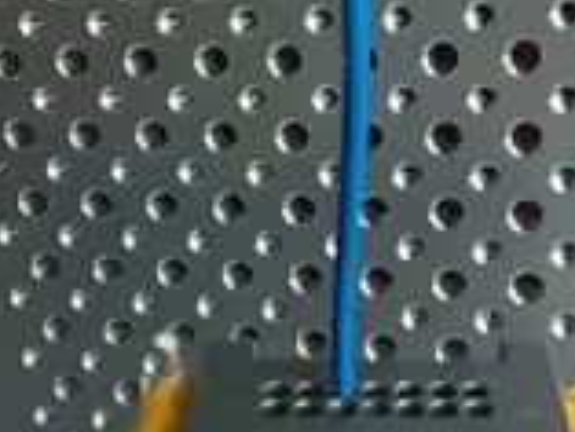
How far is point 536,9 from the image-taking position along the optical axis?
257 millimetres

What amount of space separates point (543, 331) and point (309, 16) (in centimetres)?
10.1

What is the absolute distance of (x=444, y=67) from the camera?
0.271 meters

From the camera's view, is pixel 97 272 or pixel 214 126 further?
pixel 97 272

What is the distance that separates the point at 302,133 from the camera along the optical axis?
29.1 cm

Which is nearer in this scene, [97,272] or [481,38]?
[481,38]

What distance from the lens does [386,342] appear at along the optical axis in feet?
0.995

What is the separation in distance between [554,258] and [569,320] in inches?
0.73

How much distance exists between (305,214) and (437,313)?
44 millimetres

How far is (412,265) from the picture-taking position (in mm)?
289

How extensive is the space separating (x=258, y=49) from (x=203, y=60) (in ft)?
0.054

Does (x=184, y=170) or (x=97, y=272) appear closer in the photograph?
(x=184, y=170)

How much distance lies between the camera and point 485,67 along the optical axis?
26.5 centimetres

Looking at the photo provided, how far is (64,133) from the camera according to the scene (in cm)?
30.9

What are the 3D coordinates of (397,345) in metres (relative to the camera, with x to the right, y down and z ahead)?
(0.030, 0.036, 0.299)

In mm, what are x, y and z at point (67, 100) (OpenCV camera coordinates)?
(-59, -31, 305)

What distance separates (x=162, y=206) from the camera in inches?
12.21
